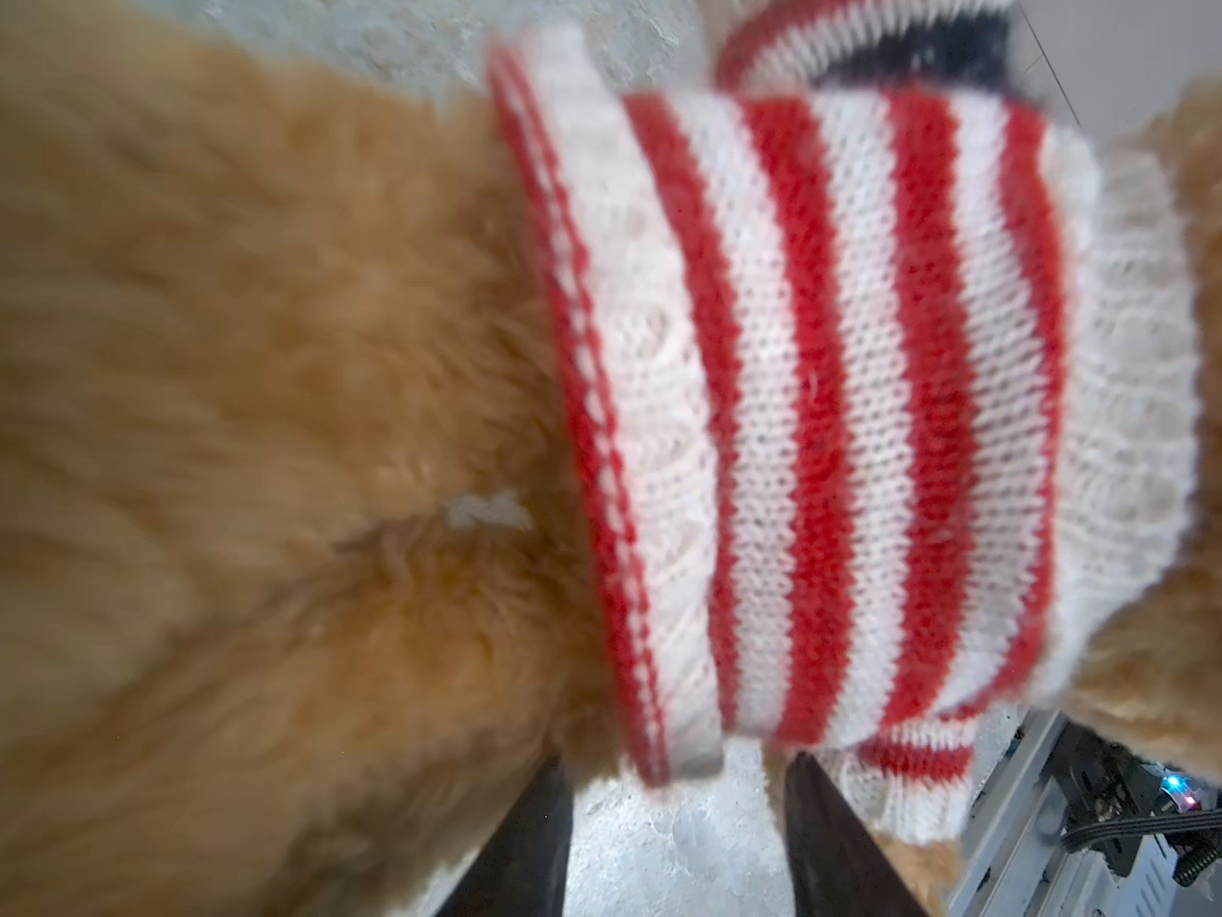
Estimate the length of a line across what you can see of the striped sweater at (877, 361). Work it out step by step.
Actual size ~ 12.7 cm
Edges: (812, 44), (969, 803)
Size in the image = sqrt((969 - 812)**2 + (803 - 44)**2) = 775 px
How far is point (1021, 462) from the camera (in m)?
0.066
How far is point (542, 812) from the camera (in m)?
0.077
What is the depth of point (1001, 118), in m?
0.065
